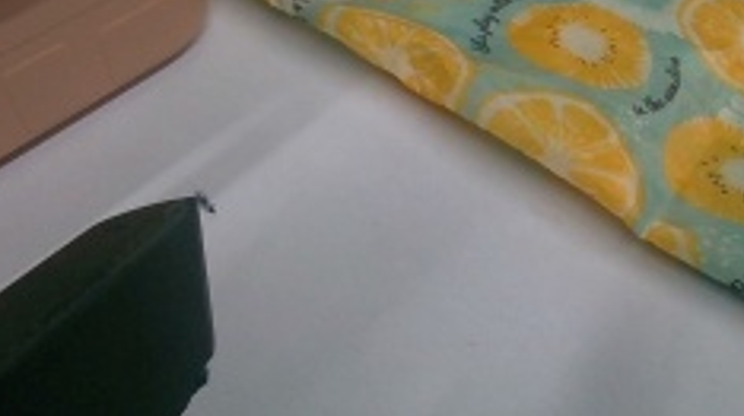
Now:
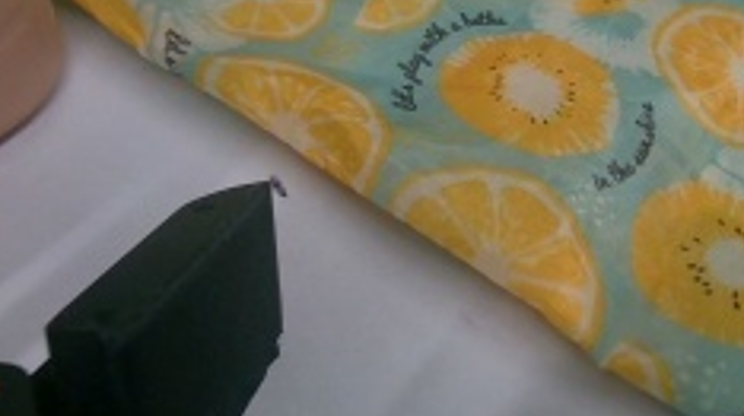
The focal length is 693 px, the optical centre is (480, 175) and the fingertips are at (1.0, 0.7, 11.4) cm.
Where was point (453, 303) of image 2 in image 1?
[521, 192]
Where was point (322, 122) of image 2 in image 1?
[421, 53]
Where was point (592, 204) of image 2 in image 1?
[633, 124]
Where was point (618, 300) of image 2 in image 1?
[654, 192]
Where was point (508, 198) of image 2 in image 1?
[569, 113]
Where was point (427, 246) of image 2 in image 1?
[504, 148]
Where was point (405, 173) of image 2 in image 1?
[488, 91]
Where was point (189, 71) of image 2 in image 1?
[312, 16]
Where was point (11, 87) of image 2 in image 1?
[177, 22]
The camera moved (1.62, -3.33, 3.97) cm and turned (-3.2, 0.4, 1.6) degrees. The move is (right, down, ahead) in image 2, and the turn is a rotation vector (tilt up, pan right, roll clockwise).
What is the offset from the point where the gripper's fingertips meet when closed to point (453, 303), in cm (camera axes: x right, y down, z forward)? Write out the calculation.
Match in image 1: (521, 192)
Lens distortion: small
With the camera's turn undone = (521, 192) rotated by (3.2, -0.4, -1.6) degrees = (516, 152)
Parallax in y = 152 - 303 = -151 px
Pixels from centre = 152 - 175 = -23 px
Depth = (focal length * move down - pixels from centre * move ahead) / parallax = (693 * (-3.33) - (-23) * 3.97) / (-151) = (-2307.69 - (-91.31)) / (-151) = -2216.38 / (-151) = 14.7 cm
Right of the camera = (x - centre x) * depth / focal length = (453 - 480) * 14.7 / 693 = -0.6 cm
Down from the camera = (y - centre y) * depth / focal length = (303 - 175) * 14.7 / 693 = 2.7 cm
Offset = (right, down, depth) - fingertips = (-0.6, 2.7, 14.7) - (1.0, 0.7, 11.4) = (-1.6, 2.0, 3.3) cm
Would closing now pinch that exact spot? no
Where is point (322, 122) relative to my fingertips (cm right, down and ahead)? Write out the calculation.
Match in image 1: (421, 53)
Lens distortion: small
With the camera's turn undone = (421, 53) rotated by (3.2, -0.4, -1.6) degrees = (411, 14)
Parallax in y = 14 - 122 = -108 px
Pixels from centre = 14 - 175 = -161 px
Depth = (focal length * move down - pixels from centre * move ahead) / parallax = (693 * (-3.33) - (-161) * 3.97) / (-108) = (-2307.69 - (-639.17)) / (-108) = -1668.52 / (-108) = 15.4 cm
Right of the camera = (x - centre x) * depth / focal length = (322 - 480) * 15.4 / 693 = -3.5 cm
Down from the camera = (y - centre y) * depth / focal length = (122 - 175) * 15.4 / 693 = -1.2 cm
Offset = (right, down, depth) - fingertips = (-3.5, -1.2, 15.4) - (1.0, 0.7, 11.4) = (-4.5, -1.9, 4.0) cm
Would closing now pinch that exact spot? no
